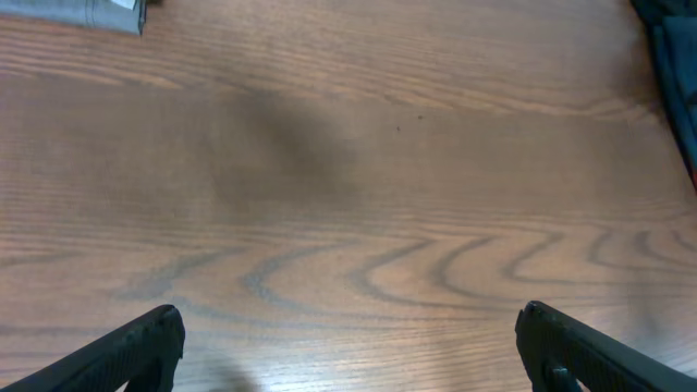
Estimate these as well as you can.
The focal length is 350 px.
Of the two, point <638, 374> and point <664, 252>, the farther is point <664, 252>.
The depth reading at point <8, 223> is 0.32 metres.
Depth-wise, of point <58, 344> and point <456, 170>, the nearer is point <58, 344>.
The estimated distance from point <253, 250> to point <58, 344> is 0.18 metres.
